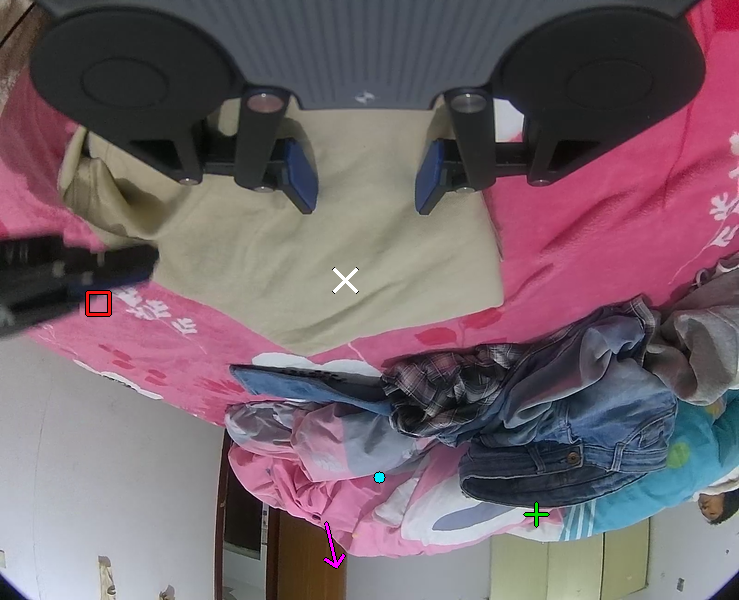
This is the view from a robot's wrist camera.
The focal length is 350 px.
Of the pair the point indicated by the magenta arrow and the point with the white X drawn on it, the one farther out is the point indicated by the magenta arrow.
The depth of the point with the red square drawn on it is 32.9 centimeters.
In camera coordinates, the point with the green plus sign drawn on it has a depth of 45.2 centimeters.
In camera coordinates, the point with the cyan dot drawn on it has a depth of 63.0 centimeters.
